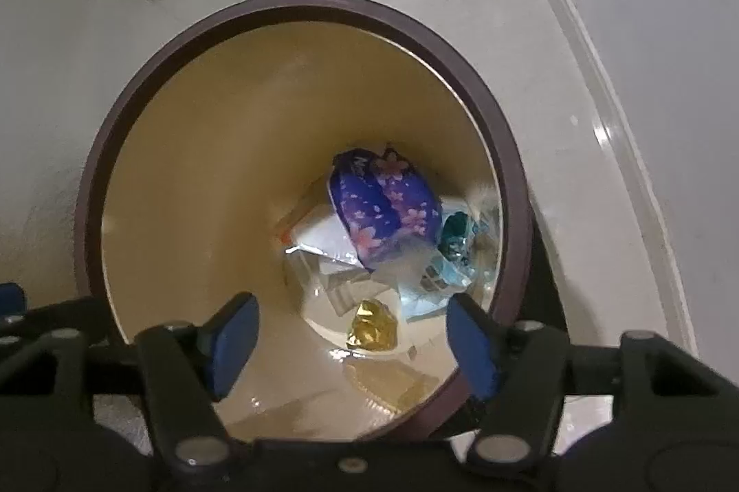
**Which of the purple flowered wrapper at (381, 198) or the gold foil wrapper at (374, 325) would be the wrong answer to 'which is bigger in real life?'
(A) the purple flowered wrapper
(B) the gold foil wrapper**
B

**If you rotated this photo by 180 degrees, would the gold foil wrapper at (374, 325) be the higher of the two, compared with the purple flowered wrapper at (381, 198)?
(A) no
(B) yes**
B

